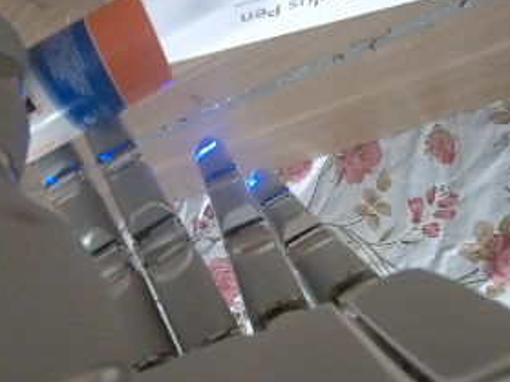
the orange cap at pixel x=125, y=35 camera range: 120 mm
object width the orange cap at pixel x=125, y=35: 17 mm
